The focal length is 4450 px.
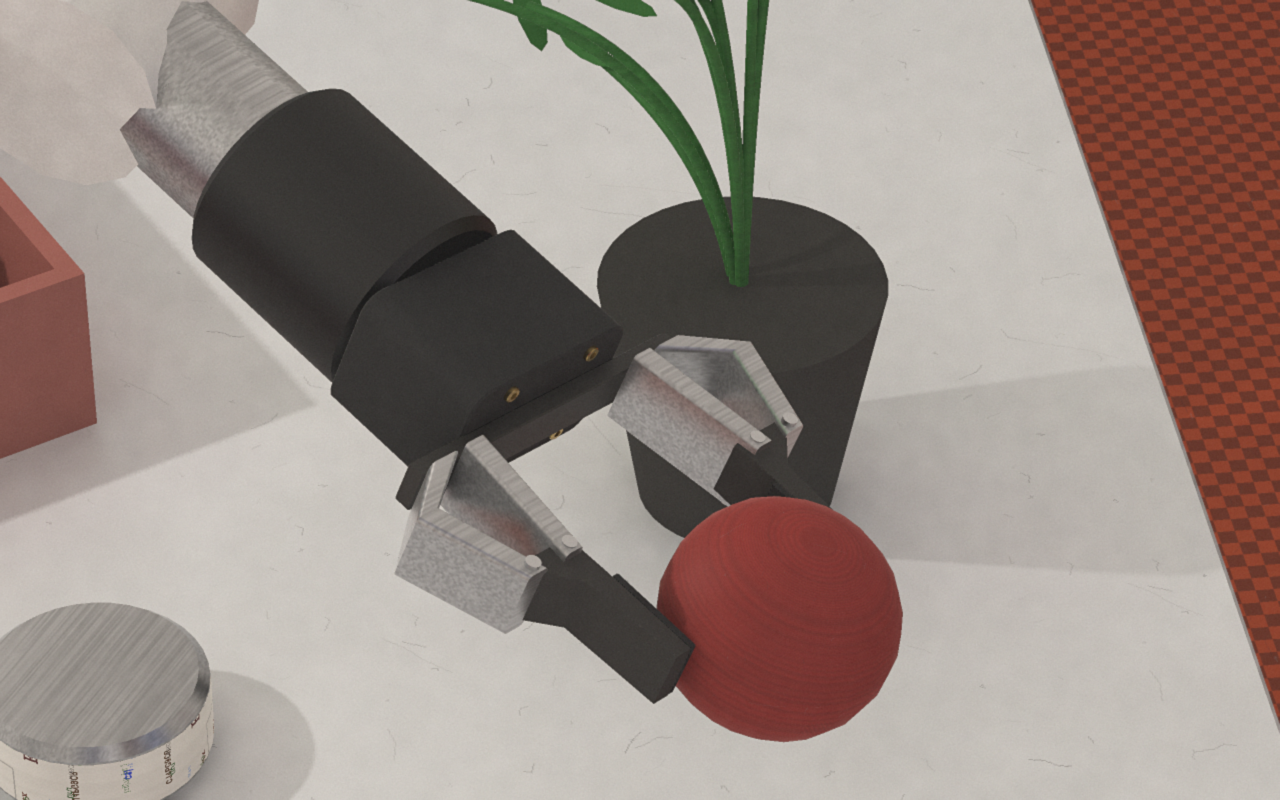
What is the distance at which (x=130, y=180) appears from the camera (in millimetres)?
1892

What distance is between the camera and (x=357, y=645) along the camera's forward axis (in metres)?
1.667

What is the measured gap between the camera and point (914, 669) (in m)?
1.660

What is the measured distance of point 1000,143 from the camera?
192.1cm

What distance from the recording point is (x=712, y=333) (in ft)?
5.430

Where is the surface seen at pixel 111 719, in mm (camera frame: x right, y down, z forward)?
(-188, 114, 1583)

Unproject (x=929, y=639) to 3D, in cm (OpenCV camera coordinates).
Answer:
(10.9, 9.0, 167.3)

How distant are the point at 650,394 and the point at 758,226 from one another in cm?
44.6

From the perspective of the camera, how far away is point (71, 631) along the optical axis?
161.9 centimetres

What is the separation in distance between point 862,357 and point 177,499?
0.908 feet

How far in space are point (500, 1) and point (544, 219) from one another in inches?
10.31

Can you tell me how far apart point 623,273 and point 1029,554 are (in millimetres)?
192

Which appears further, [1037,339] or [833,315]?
[1037,339]

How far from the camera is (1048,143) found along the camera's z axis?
192.1 centimetres

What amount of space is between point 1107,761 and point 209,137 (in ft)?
1.653

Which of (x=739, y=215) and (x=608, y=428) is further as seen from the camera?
(x=608, y=428)

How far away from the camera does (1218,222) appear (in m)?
3.030

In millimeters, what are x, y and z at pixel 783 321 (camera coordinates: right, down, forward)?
(54, -29, 1661)

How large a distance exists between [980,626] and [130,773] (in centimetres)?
32.9

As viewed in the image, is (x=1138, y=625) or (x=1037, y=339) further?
(x=1037, y=339)

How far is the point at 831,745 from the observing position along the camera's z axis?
162.8 cm
